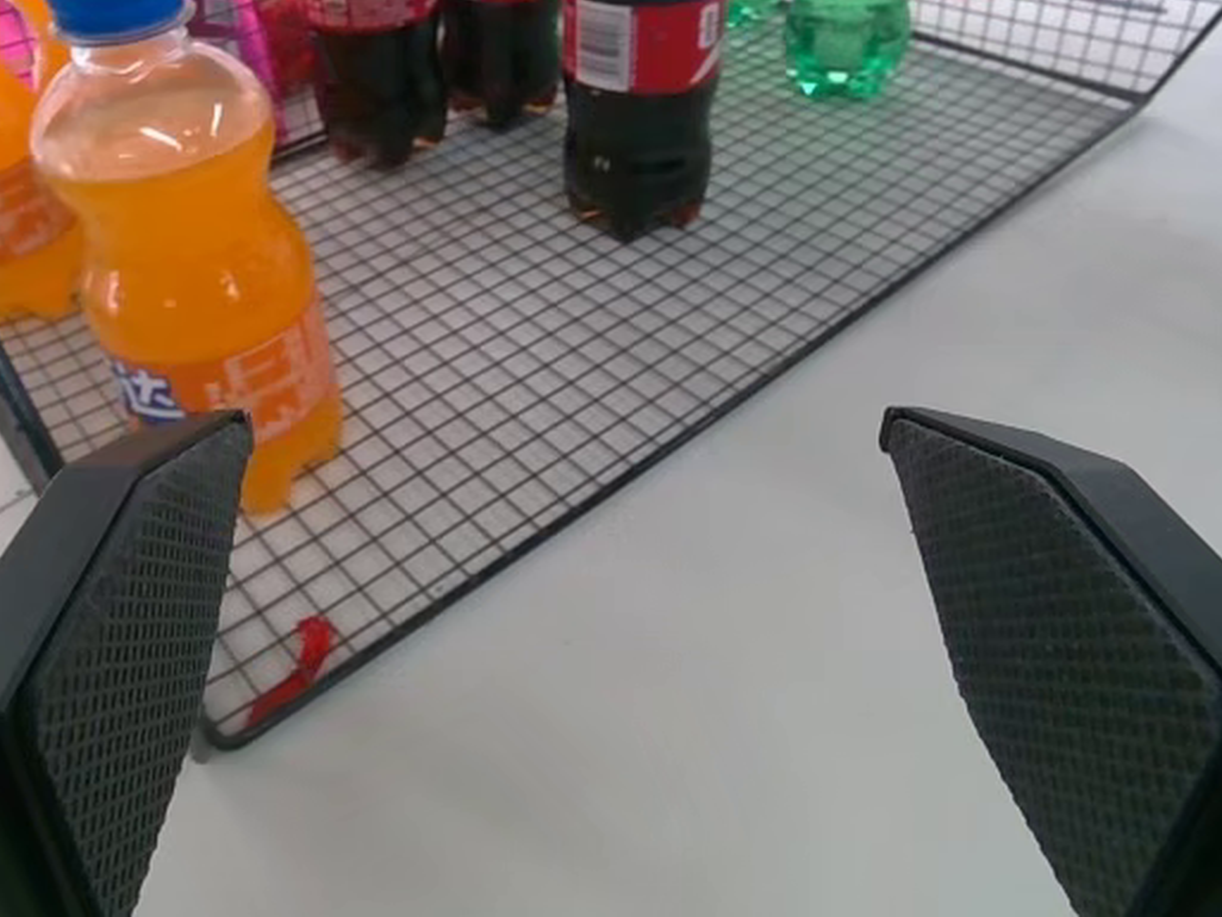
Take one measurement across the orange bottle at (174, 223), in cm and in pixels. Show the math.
Physical size ≈ 5.0 cm
Opposite edges: (83, 248), (276, 197)
Size in the image = √((276 − 83)² + (248 − 197)²) = 200 px
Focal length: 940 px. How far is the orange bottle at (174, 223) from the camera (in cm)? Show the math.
Depth = focal length × physical size ÷ size in the image = 940 × 5.0 ÷ 200 = 23.5 cm
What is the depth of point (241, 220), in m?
0.235
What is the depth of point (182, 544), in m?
0.084
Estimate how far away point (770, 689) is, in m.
0.228
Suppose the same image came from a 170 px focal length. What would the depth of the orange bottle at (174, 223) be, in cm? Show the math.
Depth = focal length × physical size ÷ size in the image = 170 × 5.0 ÷ 200 = 4.2 cm
